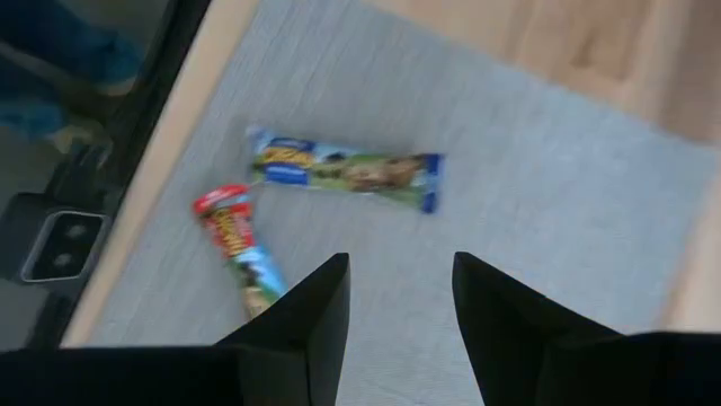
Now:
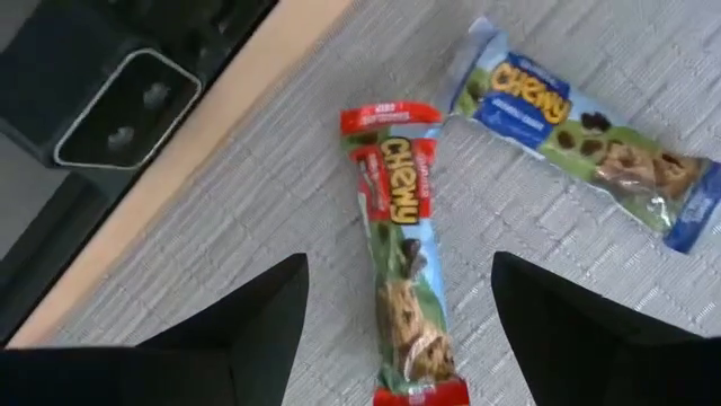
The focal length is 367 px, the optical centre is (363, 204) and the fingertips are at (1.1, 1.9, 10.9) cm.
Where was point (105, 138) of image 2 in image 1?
[52, 263]
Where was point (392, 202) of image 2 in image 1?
[225, 244]
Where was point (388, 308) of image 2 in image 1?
[247, 308]
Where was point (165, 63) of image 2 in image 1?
[77, 214]
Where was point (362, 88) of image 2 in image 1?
[202, 185]
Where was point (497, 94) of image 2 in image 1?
[268, 164]
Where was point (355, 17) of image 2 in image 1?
[187, 149]
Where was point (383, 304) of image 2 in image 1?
[244, 307]
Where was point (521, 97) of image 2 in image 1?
[282, 161]
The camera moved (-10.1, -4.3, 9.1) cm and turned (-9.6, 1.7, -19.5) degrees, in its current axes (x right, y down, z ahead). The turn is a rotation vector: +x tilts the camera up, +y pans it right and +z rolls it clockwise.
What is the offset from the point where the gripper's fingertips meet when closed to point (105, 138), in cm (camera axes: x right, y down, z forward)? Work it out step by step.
In image 1: (52, 263)
Lens distortion: small
With the camera's turn undone = (52, 263) rotated by (9.6, -1.7, 19.5) degrees = (38, 90)
Shift in x = 38 - 105 = -67 px
Pixels from centre = 38 - 363 = -325 px
Depth = (focal length · move right - pixels from centre · move ahead) / shift = (367 · (-10.1) - (-325) · 9.1) / (-67) = (-3706.7 - (-2957.5)) / (-67) = -749.2 / (-67) = 11.2 cm
Right of the camera ≈ -8.0 cm
Down from the camera ≈ -2.1 cm
Offset = (right, down, depth) - fingertips = (-8.0, -2.1, 11.2) - (1.1, 1.9, 10.9) = (-9.1, -4.0, 0.3) cm
Would the fingertips close on that exact spot? no
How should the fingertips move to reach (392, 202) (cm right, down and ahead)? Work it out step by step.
In image 1: (225, 244)
Lens distortion: small
With the camera's turn undone = (225, 244) rotated by (9.6, -1.7, 19.5) degrees = (217, 132)
Shift in x = 217 - 392 = -175 px
Pixels from centre = 217 - 363 = -146 px
Depth = (focal length · move right - pixels from centre · move ahead) / shift = (367 · (-10.1) - (-146) · 9.1) / (-175) = (-3706.7 - (-1328.6)) / (-175) = -2378.1 / (-175) = 13.6 cm
Right of the camera = (x - centre x) · depth / focal length = (392 - 363) · 13.6 / 367 = 1.1 cm
Down from the camera = (y - centre y) · depth / focal length = (202 - 204) · 13.6 / 367 = -0.1 cm
Offset = (right, down, depth) - fingertips = (1.1, -0.1, 13.6) - (1.1, 1.9, 10.9) = (0.0, -2.0, 2.7) cm
Would the fingertips close on that exact spot? no
